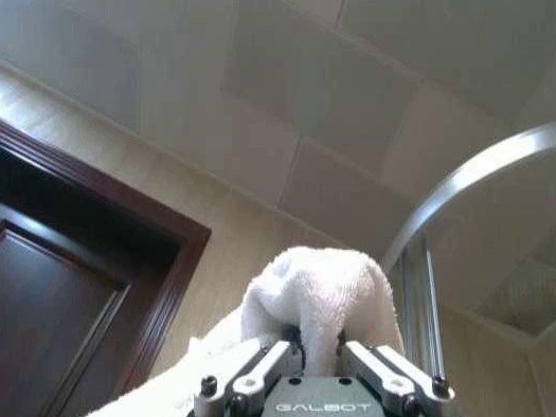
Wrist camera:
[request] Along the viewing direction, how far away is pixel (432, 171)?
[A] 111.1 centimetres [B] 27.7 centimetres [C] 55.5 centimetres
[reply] [A]
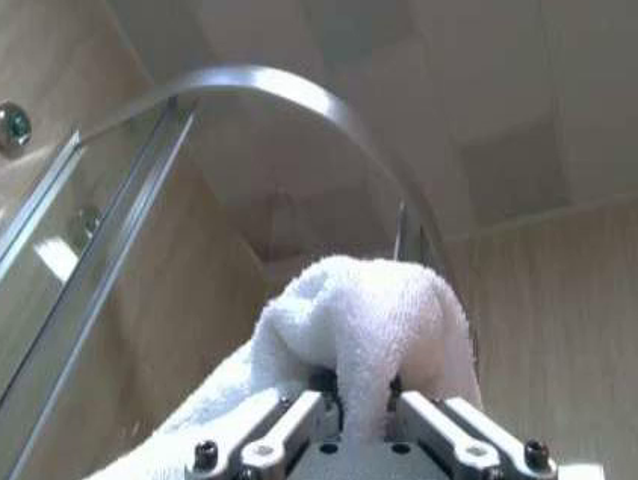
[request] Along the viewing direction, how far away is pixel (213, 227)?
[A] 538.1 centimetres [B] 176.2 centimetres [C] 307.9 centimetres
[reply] [B]
